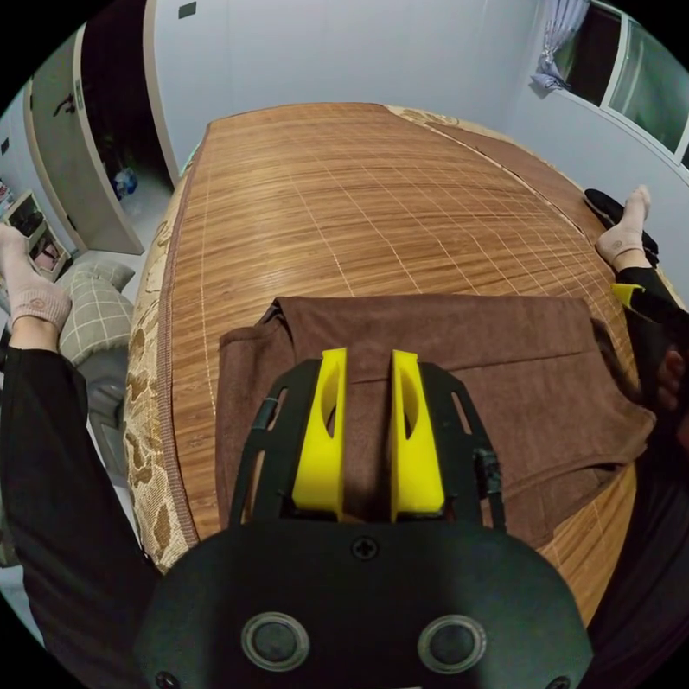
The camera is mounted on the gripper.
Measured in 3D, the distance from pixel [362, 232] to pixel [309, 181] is 7.2 inches.
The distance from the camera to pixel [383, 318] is 8.5 inches.
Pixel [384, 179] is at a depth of 15.9 inches.
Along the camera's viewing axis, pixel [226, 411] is 6.3 inches out.
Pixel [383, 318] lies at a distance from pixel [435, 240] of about 7.1 inches.
